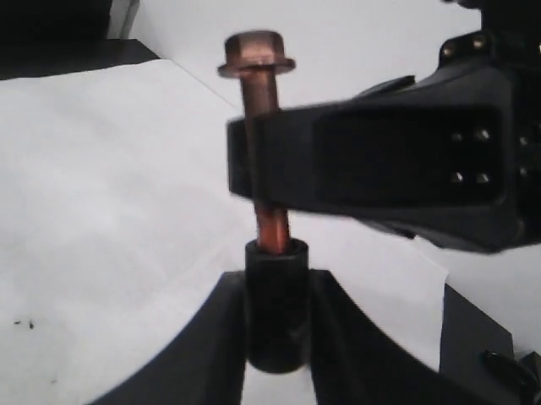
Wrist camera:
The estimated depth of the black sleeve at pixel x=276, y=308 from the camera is 10.6 cm.
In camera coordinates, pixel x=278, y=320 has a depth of 10.6 cm.
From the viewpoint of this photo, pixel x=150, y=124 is 54.5 cm away.
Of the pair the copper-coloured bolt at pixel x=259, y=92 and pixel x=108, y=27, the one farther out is pixel x=108, y=27.
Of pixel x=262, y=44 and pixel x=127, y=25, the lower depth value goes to pixel x=262, y=44.
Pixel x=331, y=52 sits 55.1 cm from the camera.
